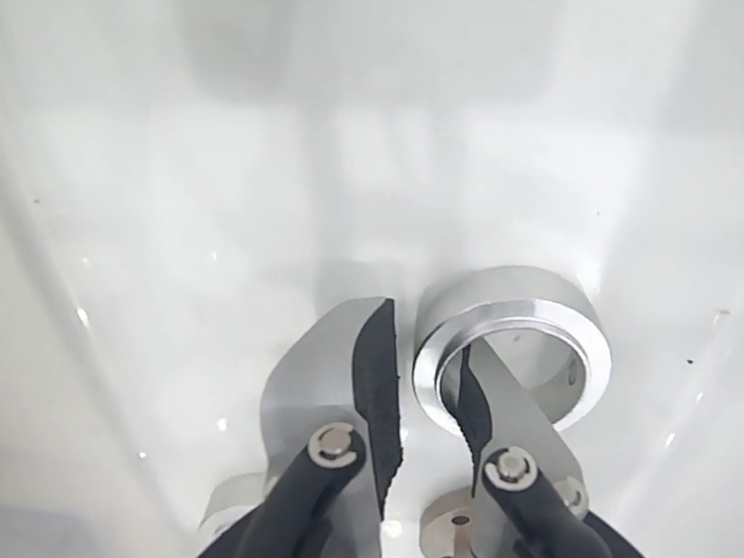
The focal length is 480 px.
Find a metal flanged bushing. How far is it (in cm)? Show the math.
Location: (536, 319)
Edges: (416, 353), (608, 344)
Size in the image = √((608 - 416)² + (353 - 344)²) = 192 px
Real size ≈ 4.6 cm
Depth = focal length × real size / size in the image = 480 × 4.6 / 192 = 11.5 cm
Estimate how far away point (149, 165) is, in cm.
9.8
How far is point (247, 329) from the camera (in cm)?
12.4
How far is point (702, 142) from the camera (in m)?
0.094
